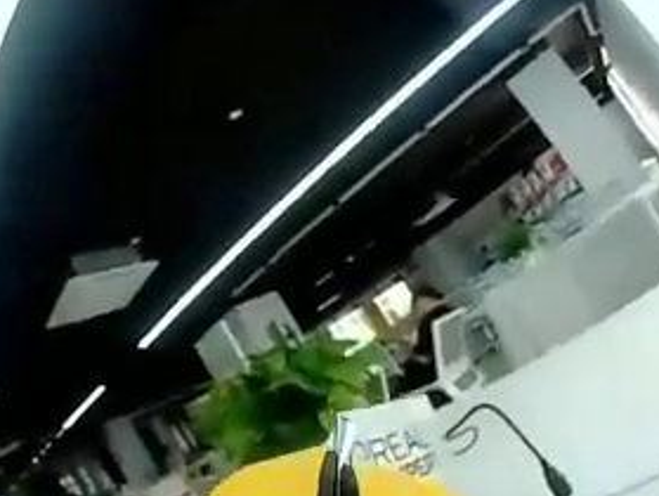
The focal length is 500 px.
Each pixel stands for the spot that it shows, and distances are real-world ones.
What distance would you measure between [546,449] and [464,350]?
250.0 centimetres

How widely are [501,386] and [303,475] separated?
0.92m

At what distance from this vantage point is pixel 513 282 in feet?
3.57

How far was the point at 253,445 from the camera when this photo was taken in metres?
0.80

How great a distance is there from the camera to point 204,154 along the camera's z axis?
338.5 centimetres

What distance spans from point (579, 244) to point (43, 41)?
91.45 inches

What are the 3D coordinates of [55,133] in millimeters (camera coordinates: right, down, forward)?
(-1563, -619, 2478)

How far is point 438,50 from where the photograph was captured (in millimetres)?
3612

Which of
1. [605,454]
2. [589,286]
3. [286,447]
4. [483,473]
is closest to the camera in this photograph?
[605,454]

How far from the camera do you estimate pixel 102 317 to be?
4605 millimetres

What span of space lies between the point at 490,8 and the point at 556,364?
3.42 metres

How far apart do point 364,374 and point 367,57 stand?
290.9 centimetres

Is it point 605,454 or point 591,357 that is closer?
point 605,454

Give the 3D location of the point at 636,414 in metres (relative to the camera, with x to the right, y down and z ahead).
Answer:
(0.312, 0.178, 0.426)

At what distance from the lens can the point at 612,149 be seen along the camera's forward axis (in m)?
4.47

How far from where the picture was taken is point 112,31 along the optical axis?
2.12 meters

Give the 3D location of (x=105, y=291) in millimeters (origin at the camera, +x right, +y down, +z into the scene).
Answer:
(-1949, 399, 4034)

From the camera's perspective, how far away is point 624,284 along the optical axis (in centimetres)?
89.2

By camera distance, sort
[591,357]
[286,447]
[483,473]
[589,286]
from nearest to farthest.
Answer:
[483,473], [591,357], [286,447], [589,286]

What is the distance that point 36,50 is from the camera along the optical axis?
6.388 ft

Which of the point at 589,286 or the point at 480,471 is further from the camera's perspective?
the point at 589,286

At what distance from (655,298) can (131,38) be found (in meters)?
2.46

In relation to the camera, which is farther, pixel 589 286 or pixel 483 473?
pixel 589 286
